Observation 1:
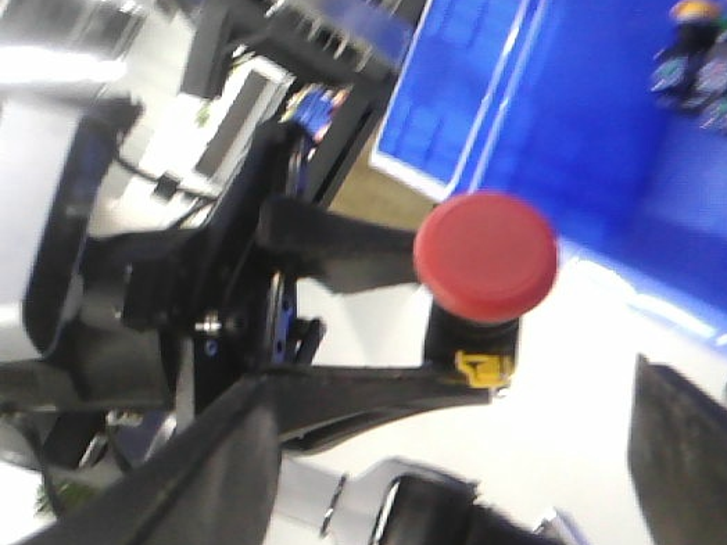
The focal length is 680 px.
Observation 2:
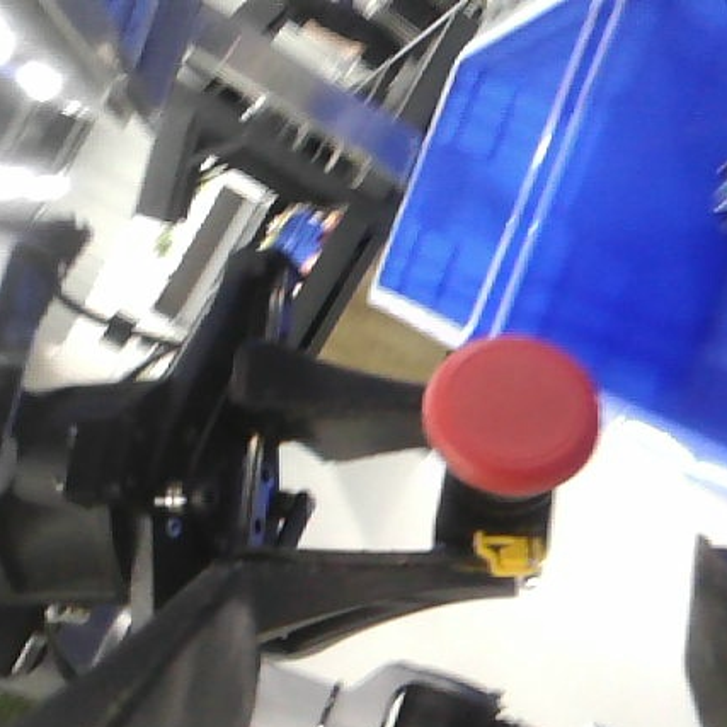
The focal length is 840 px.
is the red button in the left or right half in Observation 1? right
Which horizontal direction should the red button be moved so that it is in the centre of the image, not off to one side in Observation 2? left
